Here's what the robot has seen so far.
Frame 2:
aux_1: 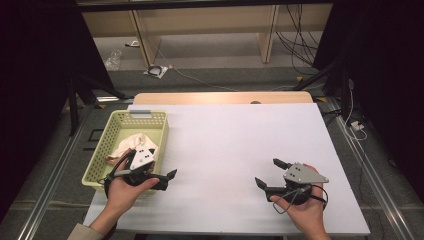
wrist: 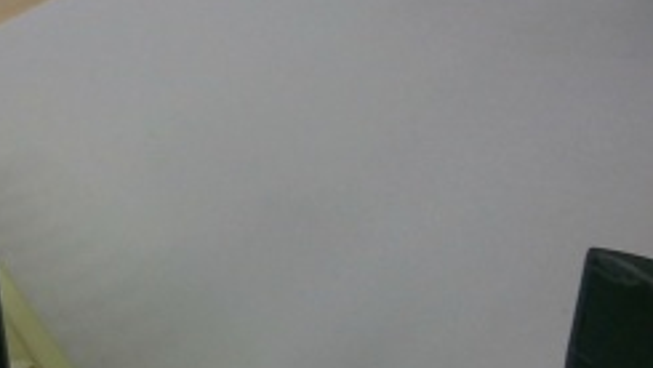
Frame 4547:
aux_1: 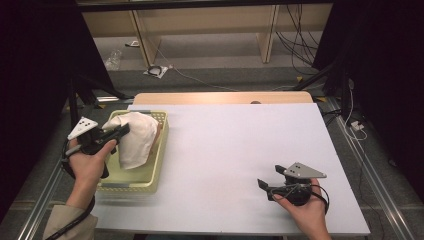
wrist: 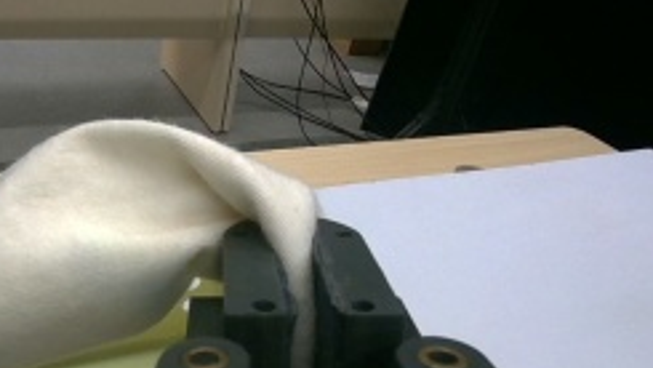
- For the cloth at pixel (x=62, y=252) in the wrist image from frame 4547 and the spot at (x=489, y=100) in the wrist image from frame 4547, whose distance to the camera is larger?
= spot at (x=489, y=100) in the wrist image from frame 4547
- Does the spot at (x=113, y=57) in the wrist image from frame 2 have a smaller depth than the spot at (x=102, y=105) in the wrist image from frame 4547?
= Yes
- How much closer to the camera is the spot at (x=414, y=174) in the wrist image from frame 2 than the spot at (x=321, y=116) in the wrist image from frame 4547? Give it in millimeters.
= 1891
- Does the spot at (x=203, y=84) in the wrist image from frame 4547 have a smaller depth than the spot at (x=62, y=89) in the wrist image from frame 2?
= No
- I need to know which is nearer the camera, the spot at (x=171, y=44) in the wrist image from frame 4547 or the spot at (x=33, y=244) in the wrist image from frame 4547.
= spot at (x=33, y=244) in the wrist image from frame 4547
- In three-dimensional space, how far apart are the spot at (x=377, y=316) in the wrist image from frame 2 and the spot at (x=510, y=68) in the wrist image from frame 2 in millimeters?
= 162
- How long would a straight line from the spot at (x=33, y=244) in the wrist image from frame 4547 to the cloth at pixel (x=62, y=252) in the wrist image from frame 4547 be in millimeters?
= 6
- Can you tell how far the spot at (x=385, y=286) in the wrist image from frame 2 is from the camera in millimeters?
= 223
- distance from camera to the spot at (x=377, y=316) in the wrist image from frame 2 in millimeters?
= 215
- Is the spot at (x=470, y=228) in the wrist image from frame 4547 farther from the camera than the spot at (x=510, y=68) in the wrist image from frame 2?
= Yes
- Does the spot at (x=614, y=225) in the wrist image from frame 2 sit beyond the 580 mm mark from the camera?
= No
